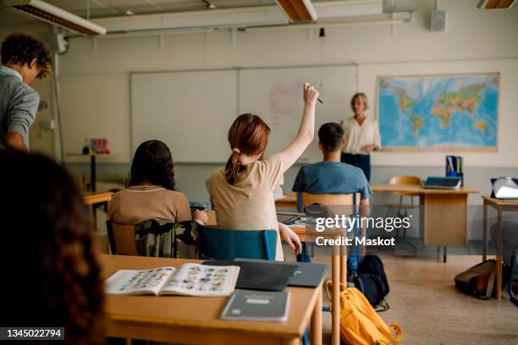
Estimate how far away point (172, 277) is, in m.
1.251
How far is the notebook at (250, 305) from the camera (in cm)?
106.3
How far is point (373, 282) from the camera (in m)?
3.170
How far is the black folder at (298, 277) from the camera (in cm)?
131.6
